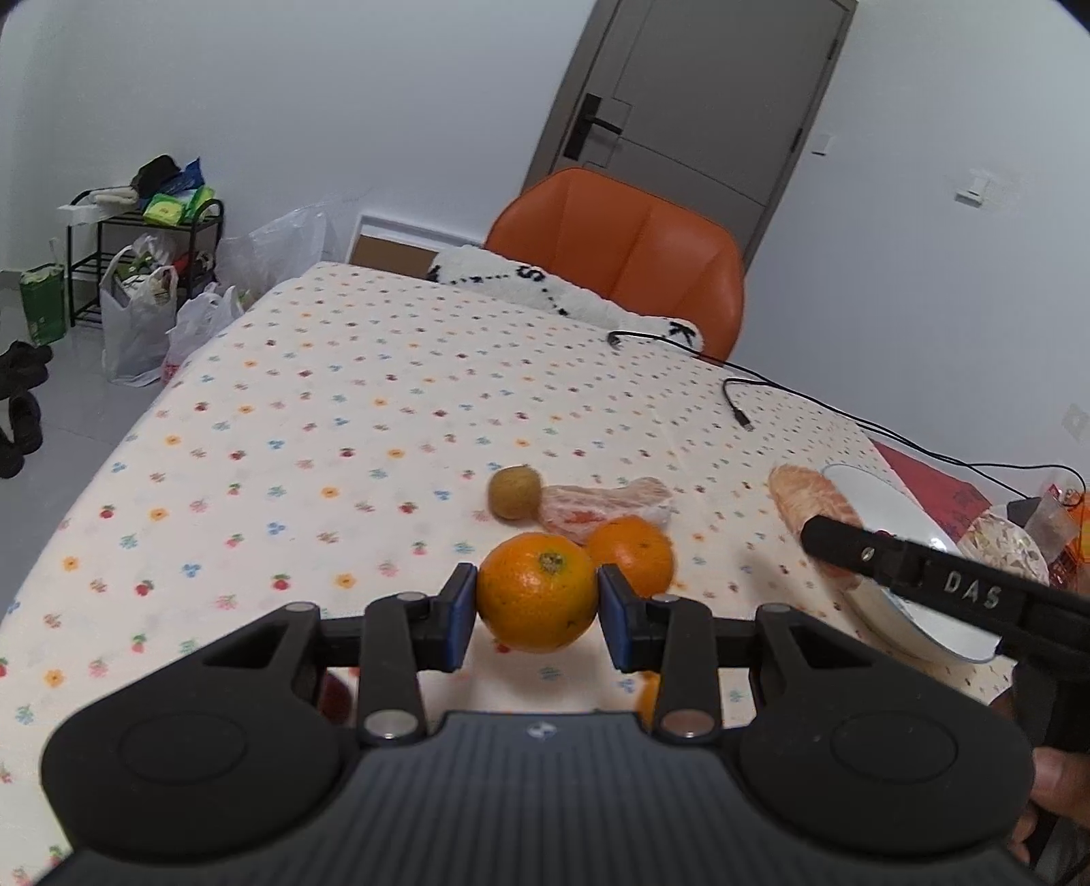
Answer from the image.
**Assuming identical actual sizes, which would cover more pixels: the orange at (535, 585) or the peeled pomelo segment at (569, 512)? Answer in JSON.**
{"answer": "the orange"}

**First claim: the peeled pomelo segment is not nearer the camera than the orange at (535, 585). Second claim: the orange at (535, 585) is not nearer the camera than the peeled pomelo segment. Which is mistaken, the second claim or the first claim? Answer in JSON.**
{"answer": "the second claim"}

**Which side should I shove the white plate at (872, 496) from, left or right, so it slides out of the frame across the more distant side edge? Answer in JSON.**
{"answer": "right"}

